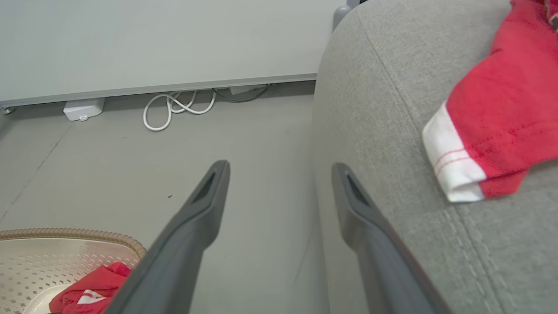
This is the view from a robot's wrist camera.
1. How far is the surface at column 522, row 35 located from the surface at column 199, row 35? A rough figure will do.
58 centimeters.
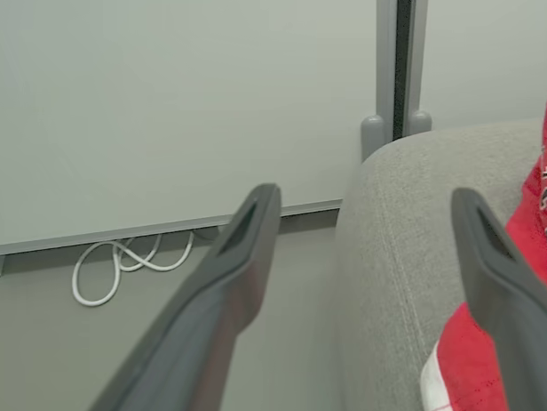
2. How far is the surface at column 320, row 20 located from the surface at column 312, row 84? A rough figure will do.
9 centimeters.
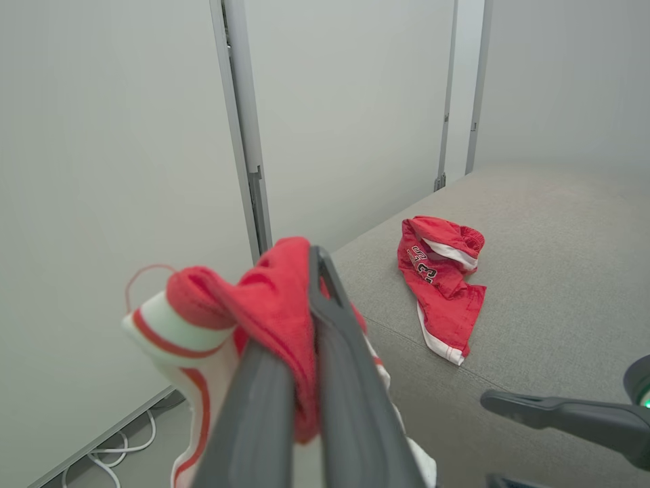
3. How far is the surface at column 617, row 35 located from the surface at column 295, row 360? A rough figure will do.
140 centimeters.
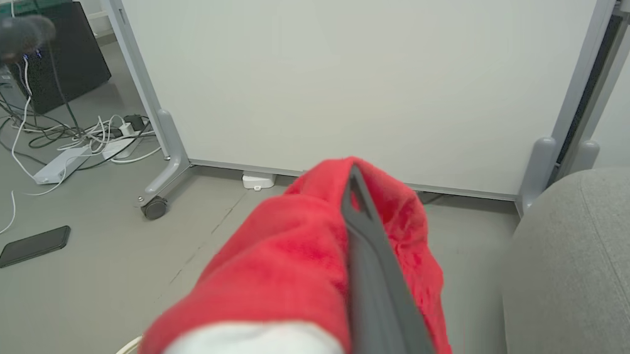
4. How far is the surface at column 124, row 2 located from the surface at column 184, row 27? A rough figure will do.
16 centimeters.
